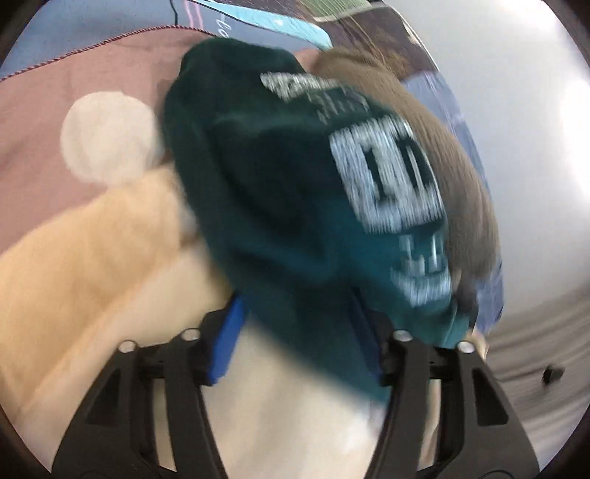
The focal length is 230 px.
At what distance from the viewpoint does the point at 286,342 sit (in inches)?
4.68

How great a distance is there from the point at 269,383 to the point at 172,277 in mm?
82

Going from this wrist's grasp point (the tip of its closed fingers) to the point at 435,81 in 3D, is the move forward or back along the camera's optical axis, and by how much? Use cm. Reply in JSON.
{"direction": "forward", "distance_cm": 53.5}

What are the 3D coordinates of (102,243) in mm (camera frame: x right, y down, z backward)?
(-96, 5, -81)

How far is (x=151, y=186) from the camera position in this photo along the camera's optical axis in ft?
0.341

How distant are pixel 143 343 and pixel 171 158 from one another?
0.109 m

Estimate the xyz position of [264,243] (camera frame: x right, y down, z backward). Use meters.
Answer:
(-0.016, 0.005, -0.113)

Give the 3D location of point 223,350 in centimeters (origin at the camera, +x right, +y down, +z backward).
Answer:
(-2.8, 4.5, -7.6)

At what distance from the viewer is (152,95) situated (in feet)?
0.381

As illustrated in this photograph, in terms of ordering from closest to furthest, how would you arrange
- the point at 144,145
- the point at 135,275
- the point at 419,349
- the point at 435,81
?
the point at 419,349, the point at 135,275, the point at 144,145, the point at 435,81

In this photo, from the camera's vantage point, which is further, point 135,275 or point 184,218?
point 184,218

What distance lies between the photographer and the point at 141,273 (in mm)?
93

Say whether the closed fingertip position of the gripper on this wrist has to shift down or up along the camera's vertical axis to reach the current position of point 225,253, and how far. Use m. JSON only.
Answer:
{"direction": "up", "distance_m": 0.024}

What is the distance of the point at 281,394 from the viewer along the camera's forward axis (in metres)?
0.111

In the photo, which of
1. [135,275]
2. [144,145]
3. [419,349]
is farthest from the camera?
[144,145]

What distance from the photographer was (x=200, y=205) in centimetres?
11.5

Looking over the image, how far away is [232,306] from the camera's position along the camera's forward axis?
0.319 ft

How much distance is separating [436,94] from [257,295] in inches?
40.99

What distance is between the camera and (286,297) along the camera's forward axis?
0.117 metres

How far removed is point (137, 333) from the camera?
79 millimetres

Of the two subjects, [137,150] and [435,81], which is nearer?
[137,150]

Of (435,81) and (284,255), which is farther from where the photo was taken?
(435,81)

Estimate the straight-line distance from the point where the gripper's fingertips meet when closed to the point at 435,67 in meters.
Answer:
1.108

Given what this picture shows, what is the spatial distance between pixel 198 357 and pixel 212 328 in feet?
0.051

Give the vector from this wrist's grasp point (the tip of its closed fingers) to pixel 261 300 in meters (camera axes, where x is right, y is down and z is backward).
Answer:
(-0.018, 0.000, 0.017)

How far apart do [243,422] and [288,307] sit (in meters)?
0.078

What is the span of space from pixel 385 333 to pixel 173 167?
5.40 inches
